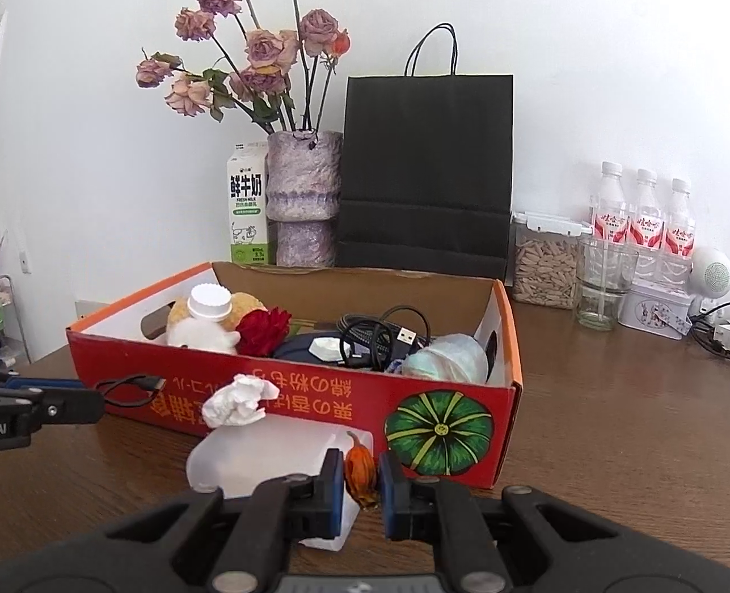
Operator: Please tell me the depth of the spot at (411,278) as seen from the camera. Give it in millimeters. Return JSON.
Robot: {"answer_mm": 430}
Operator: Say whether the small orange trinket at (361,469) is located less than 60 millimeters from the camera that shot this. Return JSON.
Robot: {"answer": false}
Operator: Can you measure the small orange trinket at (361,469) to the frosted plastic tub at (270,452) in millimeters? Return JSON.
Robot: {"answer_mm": 89}
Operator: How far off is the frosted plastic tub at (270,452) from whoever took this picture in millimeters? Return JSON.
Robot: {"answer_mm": 192}
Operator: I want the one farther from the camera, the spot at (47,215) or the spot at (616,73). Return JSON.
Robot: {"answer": "spot at (47,215)"}
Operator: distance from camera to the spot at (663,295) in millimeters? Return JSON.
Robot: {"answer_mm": 474}
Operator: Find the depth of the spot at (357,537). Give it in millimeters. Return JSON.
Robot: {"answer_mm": 190}
